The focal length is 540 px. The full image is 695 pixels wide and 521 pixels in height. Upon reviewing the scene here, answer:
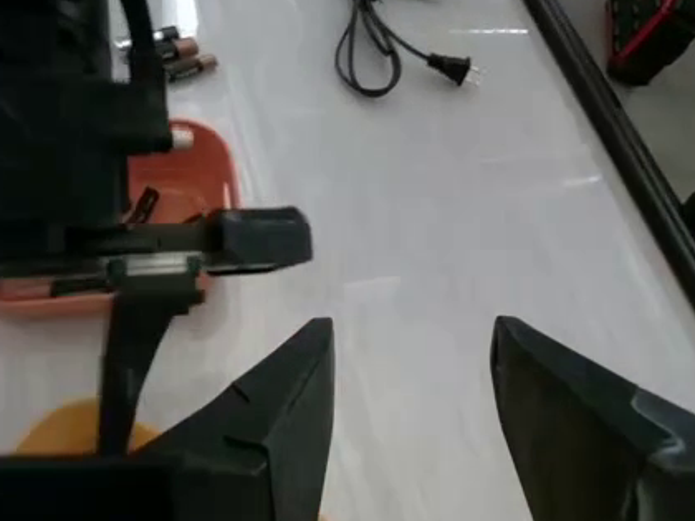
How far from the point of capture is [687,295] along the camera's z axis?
0.44 m

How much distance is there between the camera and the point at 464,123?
1.533ft

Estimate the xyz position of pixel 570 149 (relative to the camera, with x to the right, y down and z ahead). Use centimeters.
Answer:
(20.5, -10.2, 48.7)

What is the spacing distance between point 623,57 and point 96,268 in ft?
7.25

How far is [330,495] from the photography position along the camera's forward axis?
307mm

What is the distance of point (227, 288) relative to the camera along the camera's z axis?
34.6 centimetres

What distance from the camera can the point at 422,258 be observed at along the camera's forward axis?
1.291ft

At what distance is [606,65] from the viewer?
2020 mm

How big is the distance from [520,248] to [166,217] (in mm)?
262

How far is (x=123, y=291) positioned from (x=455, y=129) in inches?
14.17

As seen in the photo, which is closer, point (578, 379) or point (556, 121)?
point (578, 379)

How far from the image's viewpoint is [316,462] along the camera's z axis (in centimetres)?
8.5

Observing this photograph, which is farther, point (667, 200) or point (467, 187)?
point (667, 200)

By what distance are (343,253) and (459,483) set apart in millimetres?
166

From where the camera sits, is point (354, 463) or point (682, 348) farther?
point (682, 348)

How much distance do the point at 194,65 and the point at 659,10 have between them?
1.94 m

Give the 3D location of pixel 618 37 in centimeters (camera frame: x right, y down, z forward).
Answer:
(104.3, -86.1, 201.8)

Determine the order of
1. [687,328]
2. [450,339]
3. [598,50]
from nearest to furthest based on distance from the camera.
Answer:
1. [450,339]
2. [687,328]
3. [598,50]

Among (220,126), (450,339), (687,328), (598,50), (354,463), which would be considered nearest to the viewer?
(354,463)

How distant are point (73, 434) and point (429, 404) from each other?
0.663 ft

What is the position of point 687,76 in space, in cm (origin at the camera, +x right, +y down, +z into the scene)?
(139.2, -75.2, 213.0)

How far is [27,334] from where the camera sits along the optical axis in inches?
12.03

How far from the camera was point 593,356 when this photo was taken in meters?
0.39
